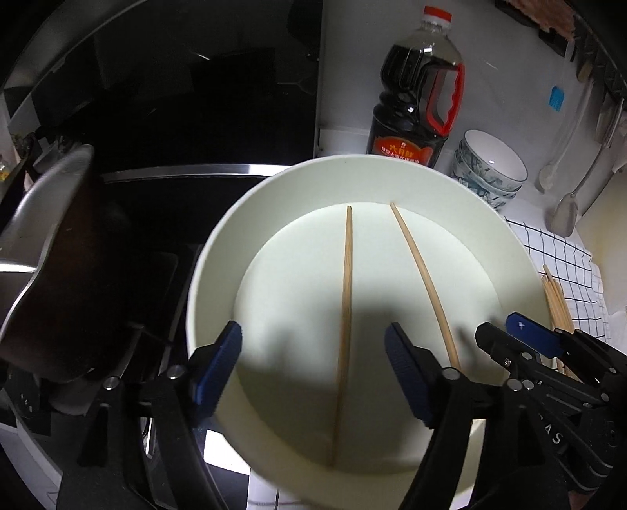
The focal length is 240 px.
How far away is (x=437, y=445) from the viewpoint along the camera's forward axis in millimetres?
41

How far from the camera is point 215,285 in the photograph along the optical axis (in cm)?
15.8

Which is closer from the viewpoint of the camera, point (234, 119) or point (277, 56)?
point (277, 56)

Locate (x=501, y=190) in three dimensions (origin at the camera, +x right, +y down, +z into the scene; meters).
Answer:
(0.255, -0.098, 0.243)

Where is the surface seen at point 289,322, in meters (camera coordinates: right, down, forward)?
(-0.018, 0.047, 0.183)

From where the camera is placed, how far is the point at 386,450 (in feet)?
0.426

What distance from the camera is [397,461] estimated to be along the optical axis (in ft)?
0.406

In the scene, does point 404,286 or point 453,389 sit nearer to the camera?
point 453,389

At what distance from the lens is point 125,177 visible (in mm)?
323

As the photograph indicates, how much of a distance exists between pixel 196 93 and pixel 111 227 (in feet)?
0.692

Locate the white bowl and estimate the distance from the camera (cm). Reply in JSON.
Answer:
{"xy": [365, 275], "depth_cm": 20.9}

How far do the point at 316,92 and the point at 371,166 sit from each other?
11.0 cm

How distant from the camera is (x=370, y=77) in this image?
26.1 cm

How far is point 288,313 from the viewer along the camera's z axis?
0.612 feet

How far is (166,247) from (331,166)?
0.203m

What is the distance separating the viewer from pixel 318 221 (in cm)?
23.8

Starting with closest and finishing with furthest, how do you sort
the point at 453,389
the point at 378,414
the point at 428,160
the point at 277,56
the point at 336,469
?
the point at 453,389 → the point at 336,469 → the point at 378,414 → the point at 277,56 → the point at 428,160

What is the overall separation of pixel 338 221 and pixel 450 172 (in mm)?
247
